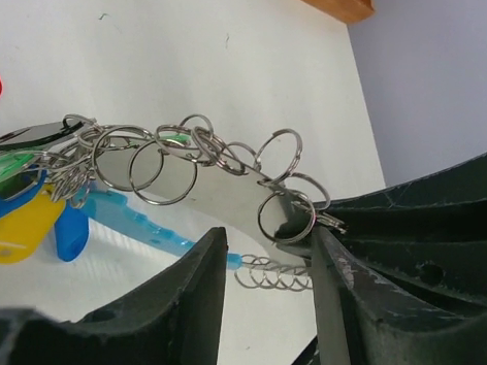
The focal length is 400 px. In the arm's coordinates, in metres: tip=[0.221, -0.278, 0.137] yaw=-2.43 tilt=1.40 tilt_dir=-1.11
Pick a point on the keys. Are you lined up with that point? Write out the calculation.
Keys: pixel (14, 226)
Going straight down, the gripper lands at: (73, 270)
Offset right in the picture: about -0.042 m
Offset up in the picture: about 0.011 m
Picture right, in the arm's axes = (cos(yaw), sin(yaw)) = (cos(-2.43), sin(-2.43)) = (-0.757, -0.653)
Picture up, in the arm's axes = (-sin(yaw), cos(yaw)) = (0.653, -0.757)
Move = offset right * picture right + offset up * picture up = -0.042 * (-0.757, -0.653) + 0.011 * (0.653, -0.757) = (0.039, 0.019) m
New position = tip + move = (0.221, -0.278) + (0.039, 0.019) = (0.260, -0.259) m
Length of the move = sqrt(0.039^2 + 0.019^2) = 0.043 m
Lined up (within 0.02 m)? 0.043 >= 0.02, so no
